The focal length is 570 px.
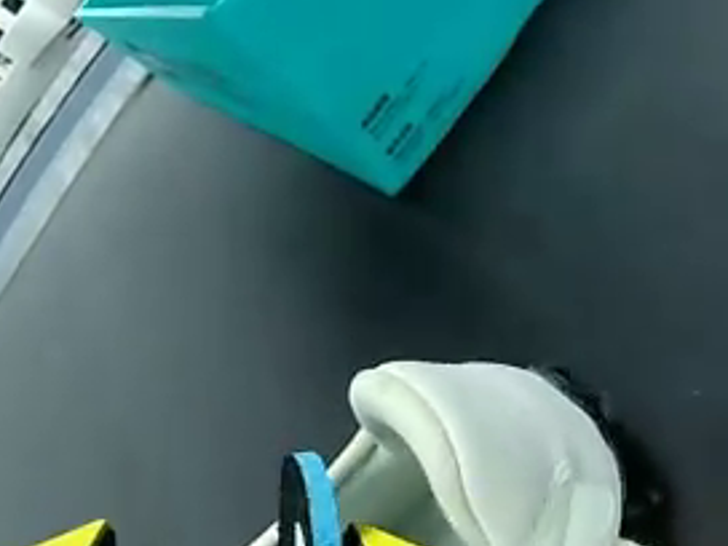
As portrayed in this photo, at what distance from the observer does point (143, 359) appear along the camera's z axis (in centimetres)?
36.8

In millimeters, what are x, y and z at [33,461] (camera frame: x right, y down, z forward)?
(-278, 162, 402)

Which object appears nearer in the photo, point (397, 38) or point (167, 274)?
point (397, 38)

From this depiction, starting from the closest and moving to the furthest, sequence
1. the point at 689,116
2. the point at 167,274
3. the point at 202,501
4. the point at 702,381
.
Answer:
the point at 702,381
the point at 689,116
the point at 202,501
the point at 167,274

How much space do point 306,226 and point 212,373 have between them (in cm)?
10.3

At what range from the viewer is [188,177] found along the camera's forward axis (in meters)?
0.45

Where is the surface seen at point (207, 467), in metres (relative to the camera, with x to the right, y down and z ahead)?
(-0.083, 0.106, 0.285)

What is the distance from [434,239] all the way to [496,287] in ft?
0.15

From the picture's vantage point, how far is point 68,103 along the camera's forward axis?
94.5 cm

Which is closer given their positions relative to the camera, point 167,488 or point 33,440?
point 167,488

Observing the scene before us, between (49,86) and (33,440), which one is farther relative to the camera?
(49,86)

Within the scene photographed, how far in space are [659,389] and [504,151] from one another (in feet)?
0.45

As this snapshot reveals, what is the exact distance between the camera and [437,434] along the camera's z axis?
0.310 ft

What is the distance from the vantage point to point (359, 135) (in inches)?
10.38

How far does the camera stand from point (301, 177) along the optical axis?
1.163 ft

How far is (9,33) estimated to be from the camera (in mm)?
1469

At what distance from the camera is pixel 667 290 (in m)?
0.20

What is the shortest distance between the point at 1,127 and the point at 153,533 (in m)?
1.52

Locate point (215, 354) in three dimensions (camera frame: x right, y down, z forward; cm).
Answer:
(-8.8, 4.9, 32.6)

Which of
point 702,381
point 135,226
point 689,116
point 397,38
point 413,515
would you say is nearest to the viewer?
point 413,515

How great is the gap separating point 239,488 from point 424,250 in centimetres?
15.1

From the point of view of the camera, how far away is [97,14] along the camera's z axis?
36.2 centimetres

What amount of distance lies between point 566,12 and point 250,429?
293 mm
